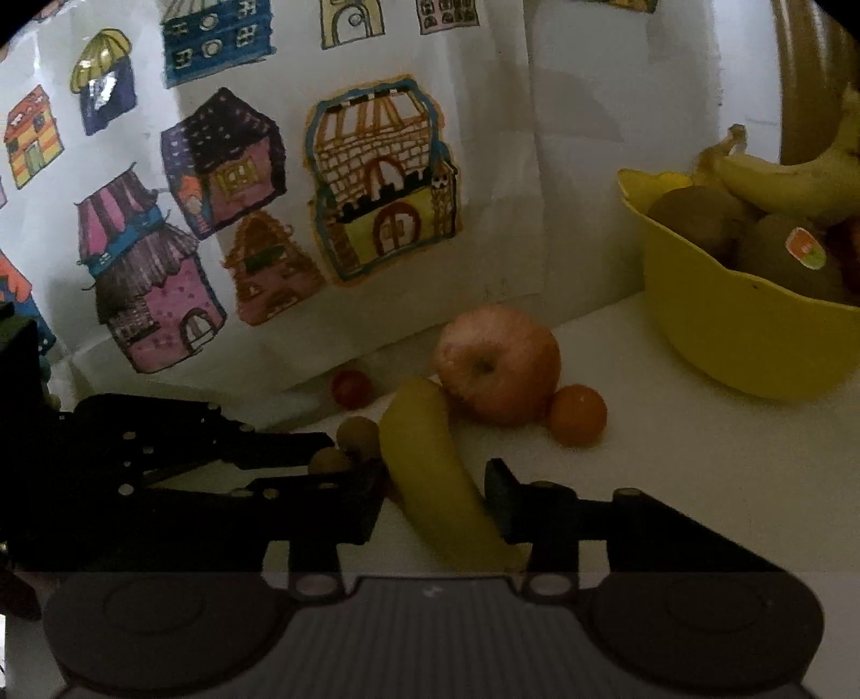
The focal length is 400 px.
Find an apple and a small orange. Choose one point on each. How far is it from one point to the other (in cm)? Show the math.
Apple: pixel (497, 366), depth: about 19.5 cm
Small orange: pixel (578, 414), depth: about 19.5 cm
Difference across the image: about 5.0 cm
Depth difference = 19.5 - 19.5 = 0.0 cm
Distance = sqrt(difference across the image^2 + depth difference^2) = sqrt(5.0^2 + 0.0^2) = 5.0 cm
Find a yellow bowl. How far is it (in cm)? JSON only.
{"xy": [725, 334], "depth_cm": 16.9}
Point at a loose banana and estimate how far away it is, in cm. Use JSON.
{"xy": [436, 468], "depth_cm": 12.6}
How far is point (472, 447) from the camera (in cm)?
21.9
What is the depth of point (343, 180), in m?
0.182
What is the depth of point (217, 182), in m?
0.157
